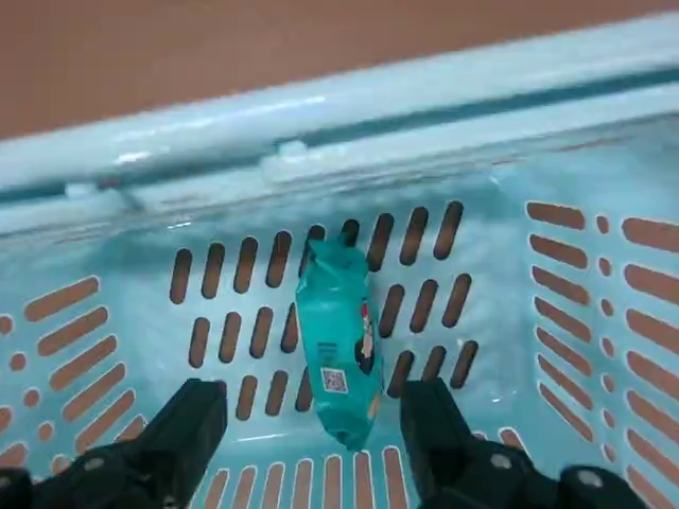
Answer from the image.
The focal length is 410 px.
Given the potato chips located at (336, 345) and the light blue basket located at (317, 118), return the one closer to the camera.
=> The light blue basket
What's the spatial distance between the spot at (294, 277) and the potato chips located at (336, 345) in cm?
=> 6.1cm
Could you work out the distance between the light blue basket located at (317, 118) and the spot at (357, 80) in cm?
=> 1.0cm
